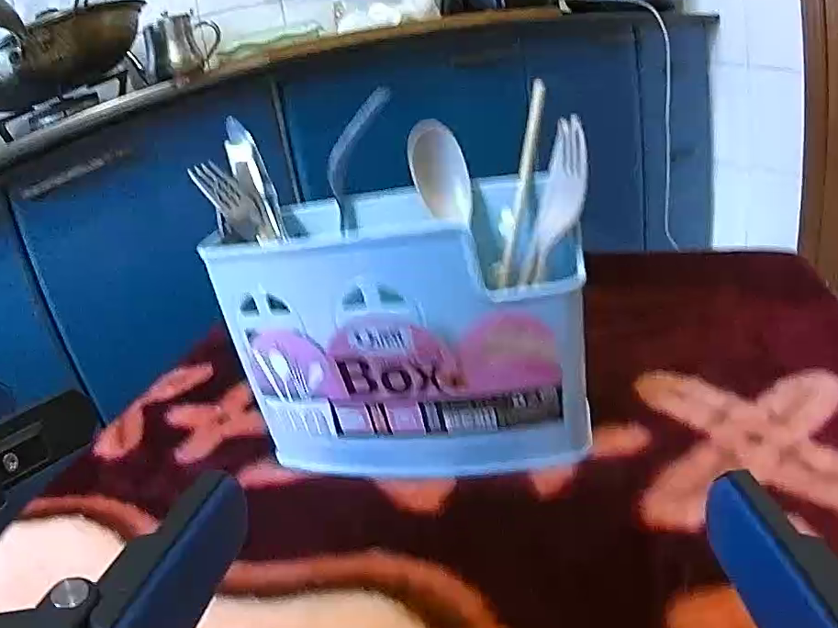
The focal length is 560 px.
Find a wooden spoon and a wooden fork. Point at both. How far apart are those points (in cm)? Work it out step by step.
Wooden spoon: pixel (439, 173), depth ≈ 27.9 cm
Wooden fork: pixel (564, 184), depth ≈ 26.6 cm
Difference across the image ≈ 6.2 cm
Depth difference = 27.9 - 26.6 = 1.3 cm
Total distance = √(difference across the image² + depth difference²) = √(6.2² + 1.3²) = 6.3 cm
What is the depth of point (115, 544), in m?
0.25
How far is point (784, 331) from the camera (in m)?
0.36
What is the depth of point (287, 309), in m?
0.26
